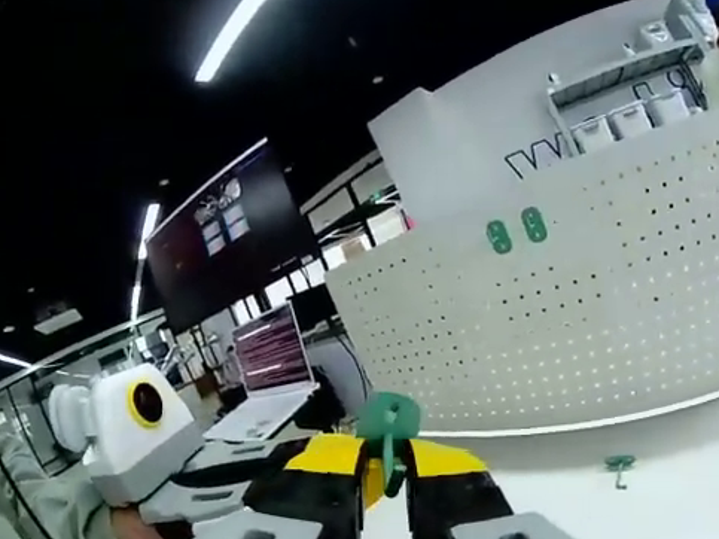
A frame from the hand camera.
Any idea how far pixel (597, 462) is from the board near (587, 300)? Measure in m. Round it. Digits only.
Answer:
0.22
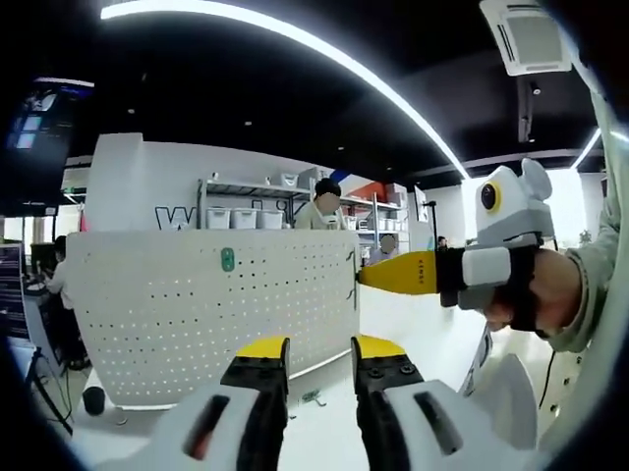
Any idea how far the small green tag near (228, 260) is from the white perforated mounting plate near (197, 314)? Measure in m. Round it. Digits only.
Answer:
0.12
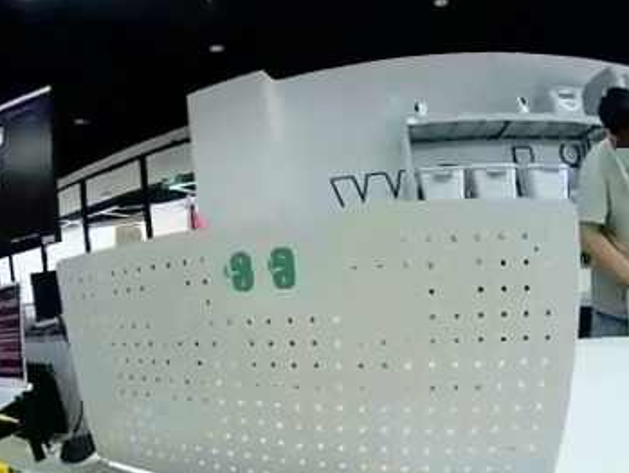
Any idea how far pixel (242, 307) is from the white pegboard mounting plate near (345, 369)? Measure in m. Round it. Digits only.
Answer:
0.14
